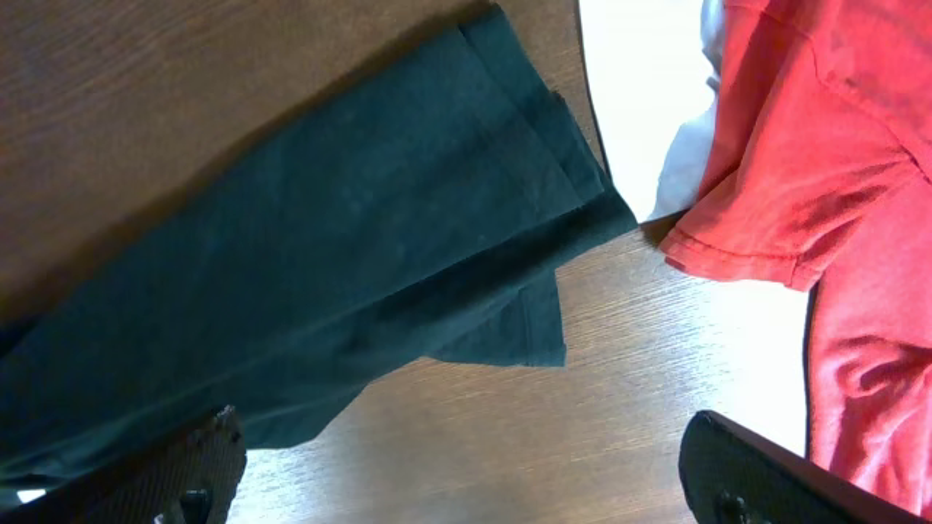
(1) Which way is the fabric seen at (367, 249) from the gripper, left or right?
Solution: left
(2) If the hand keeps moving straight where it points, how far until the fingertips are level with the fabric seen at (367, 249) (cm)? Just the number.
Solution: 19.9
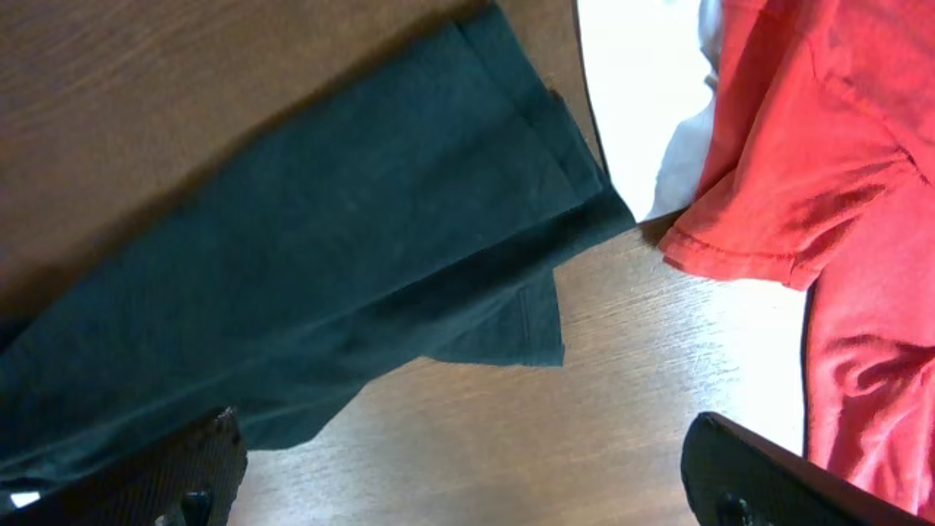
(3) Which way is the fabric seen at (810, 212) from the gripper, left or right?
Solution: right
(4) If the hand keeps moving straight where it points, how far until the fingertips are level with the fabric seen at (810, 212) (cm)? Just the number.
Solution: 17.1
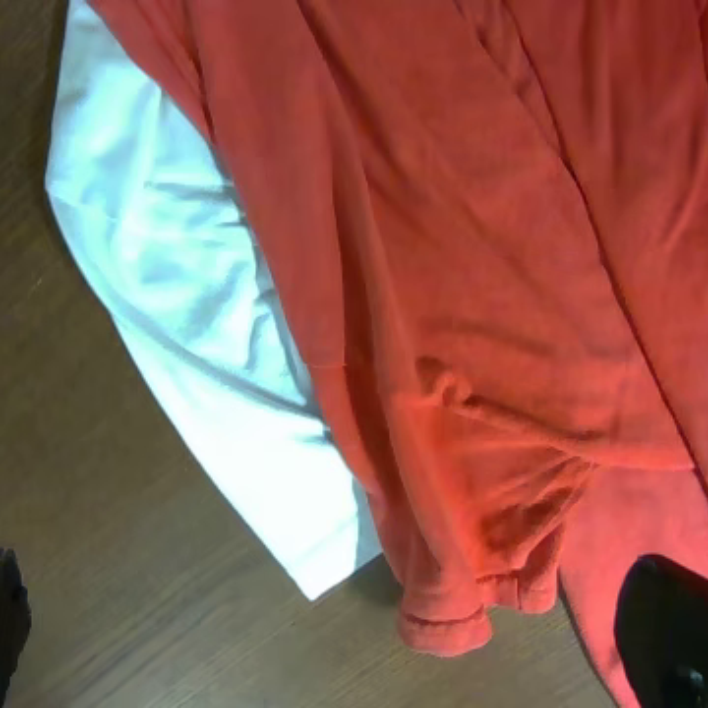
(5) Which way is the fabric seen at (158, 236) from the gripper, left or right?
Solution: left
(6) If the hand keeps moving straight where it points, how far until the fingertips are level with the fabric seen at (158, 236) (cm)? Just the number.
Solution: 18.6
